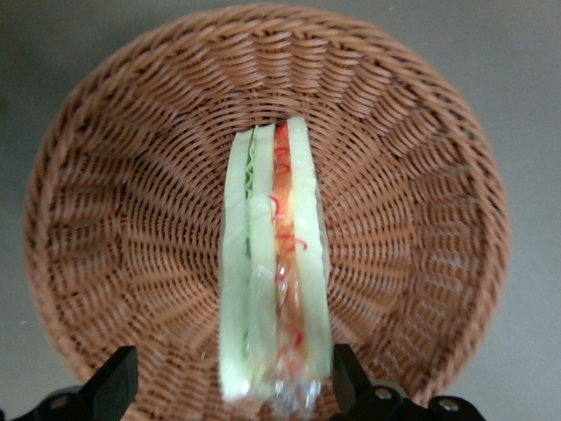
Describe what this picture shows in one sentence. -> A sandwich in clear wrapping lies in a round brown wicker basket on a grey surface, with two black gripper jaws at the bottom edge.
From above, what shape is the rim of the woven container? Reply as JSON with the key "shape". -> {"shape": "round"}
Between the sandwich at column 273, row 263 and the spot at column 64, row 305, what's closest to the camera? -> Looks like the sandwich at column 273, row 263.
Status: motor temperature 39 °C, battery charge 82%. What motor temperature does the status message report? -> 39 °C
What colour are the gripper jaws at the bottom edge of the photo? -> The gripper jaws are black.
